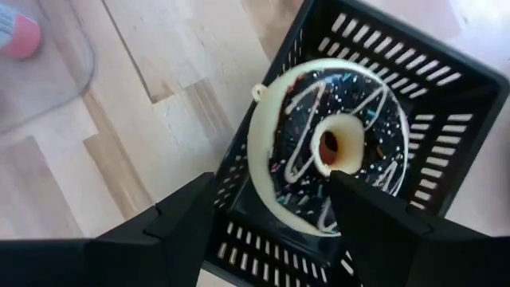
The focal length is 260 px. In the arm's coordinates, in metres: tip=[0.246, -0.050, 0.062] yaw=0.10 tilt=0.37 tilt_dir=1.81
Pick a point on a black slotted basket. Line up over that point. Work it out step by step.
Black slotted basket: at (431, 88)
Where the gripper would land: (278, 181)
Error right in the image ≈ 0.094 m
Error up in the image ≈ 0.052 m
Image right, in the arm's axes = (cos(yaw), sin(yaw)) = (cos(0.10), sin(0.10)) = (0.995, 0.100)
Image up, in the arm's axes = (-sin(yaw), cos(yaw)) = (-0.100, 0.995)
Move = error right * image right + error up * image up = 0.094 * (0.995, 0.100) + 0.052 * (-0.100, 0.995) = (0.088, 0.061) m
Goal = tip + move = (0.246, -0.050) + (0.088, 0.061) = (0.334, 0.011) m
Length of the move = sqrt(0.088^2 + 0.061^2) = 0.107 m
Lined up before the move (within 0.02 m)? 0.107 >= 0.02, so no
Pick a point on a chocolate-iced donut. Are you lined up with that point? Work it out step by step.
Chocolate-iced donut: at (327, 151)
Where the gripper would land: (278, 181)
Error right in the image ≈ 0.025 m
Error up in the image ≈ 0.014 m
Image right, in the arm's axes = (cos(yaw), sin(yaw)) = (cos(0.10), sin(0.10)) = (0.995, 0.100)
Image up, in the arm's axes = (-sin(yaw), cos(yaw)) = (-0.100, 0.995)
Move = error right * image right + error up * image up = 0.025 * (0.995, 0.100) + 0.014 * (-0.100, 0.995) = (0.023, 0.016) m
Goal = tip + move = (0.246, -0.050) + (0.023, 0.016) = (0.269, -0.034) m
Length of the move = sqrt(0.023^2 + 0.016^2) = 0.028 m
Lined up (within 0.02 m)? 0.028 >= 0.02, so no
